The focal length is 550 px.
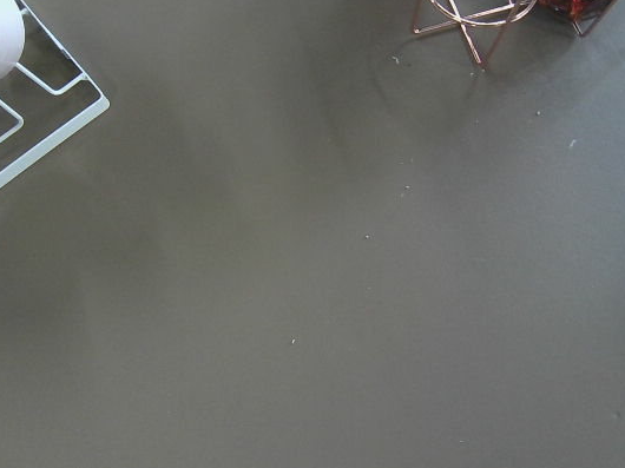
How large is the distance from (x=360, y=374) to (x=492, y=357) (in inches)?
3.67

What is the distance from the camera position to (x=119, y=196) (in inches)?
16.22

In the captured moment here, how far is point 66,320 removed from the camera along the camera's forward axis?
391 mm

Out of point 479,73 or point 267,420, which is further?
point 479,73

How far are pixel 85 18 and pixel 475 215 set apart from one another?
0.35 metres

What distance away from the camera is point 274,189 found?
1.351 feet

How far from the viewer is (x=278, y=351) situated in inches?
15.13

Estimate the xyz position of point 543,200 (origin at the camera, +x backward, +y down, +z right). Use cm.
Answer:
(-40.7, -2.5, 17.3)

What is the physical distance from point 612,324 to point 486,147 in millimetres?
157

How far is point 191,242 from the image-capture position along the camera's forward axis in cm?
40.3

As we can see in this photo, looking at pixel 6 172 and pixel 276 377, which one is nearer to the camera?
pixel 276 377

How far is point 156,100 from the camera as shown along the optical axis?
0.43m

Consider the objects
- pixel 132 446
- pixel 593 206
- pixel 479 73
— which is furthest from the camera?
pixel 479 73

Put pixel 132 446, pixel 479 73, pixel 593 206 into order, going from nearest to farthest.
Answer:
pixel 132 446, pixel 593 206, pixel 479 73

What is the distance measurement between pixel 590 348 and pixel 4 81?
48.2cm

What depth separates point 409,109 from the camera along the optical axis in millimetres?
426

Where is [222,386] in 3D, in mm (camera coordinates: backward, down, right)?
(-379, 104, -62)

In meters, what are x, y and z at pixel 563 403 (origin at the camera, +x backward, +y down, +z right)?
(-0.374, 0.117, 0.172)

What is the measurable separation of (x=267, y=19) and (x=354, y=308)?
24.3 cm

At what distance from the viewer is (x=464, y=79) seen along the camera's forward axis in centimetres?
43.1

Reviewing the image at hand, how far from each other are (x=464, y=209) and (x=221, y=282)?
18.7 centimetres

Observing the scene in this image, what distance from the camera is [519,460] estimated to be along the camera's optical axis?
1.200 ft

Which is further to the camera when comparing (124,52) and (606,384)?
(124,52)
